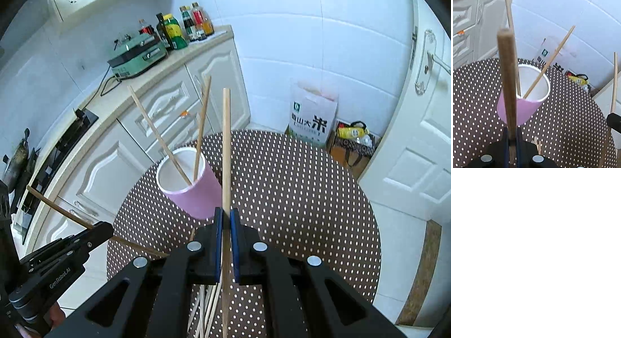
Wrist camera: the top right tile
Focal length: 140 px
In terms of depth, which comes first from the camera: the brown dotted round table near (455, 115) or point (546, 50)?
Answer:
The brown dotted round table near (455, 115) is in front.
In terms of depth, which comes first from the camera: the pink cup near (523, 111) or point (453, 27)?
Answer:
The pink cup near (523, 111) is in front.
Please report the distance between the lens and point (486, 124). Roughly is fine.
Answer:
26 centimeters from the camera.
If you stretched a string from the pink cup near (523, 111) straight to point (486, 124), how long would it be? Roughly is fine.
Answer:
Just about 9 centimeters.
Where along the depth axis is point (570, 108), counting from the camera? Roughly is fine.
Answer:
38 centimeters.
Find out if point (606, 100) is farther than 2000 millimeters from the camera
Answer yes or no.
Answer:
no
